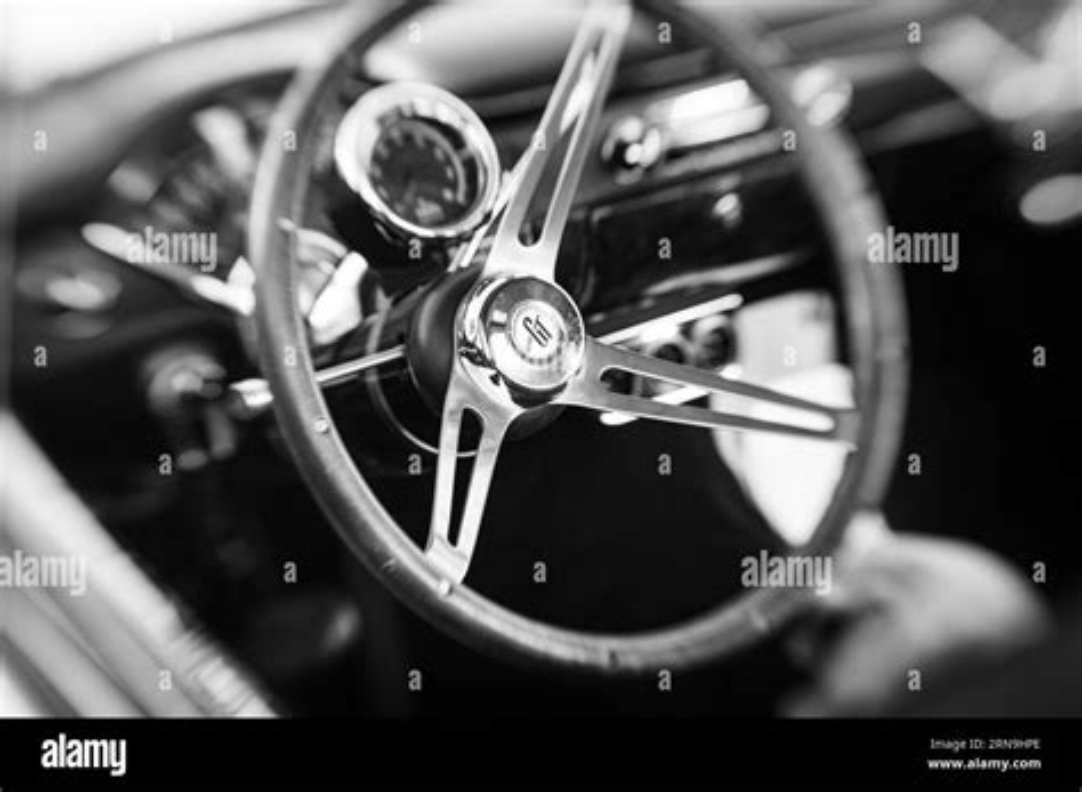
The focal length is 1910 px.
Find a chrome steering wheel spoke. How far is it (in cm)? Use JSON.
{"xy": [706, 384], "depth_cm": 104.3}
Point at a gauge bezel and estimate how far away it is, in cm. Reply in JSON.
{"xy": [423, 108], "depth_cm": 103.8}
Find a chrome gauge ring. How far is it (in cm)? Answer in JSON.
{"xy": [418, 160], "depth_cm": 102.9}
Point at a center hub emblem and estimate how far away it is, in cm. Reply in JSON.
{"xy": [533, 336], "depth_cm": 97.7}
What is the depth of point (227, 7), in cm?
108.5
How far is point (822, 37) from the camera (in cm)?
121.6
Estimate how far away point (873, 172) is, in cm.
119.1
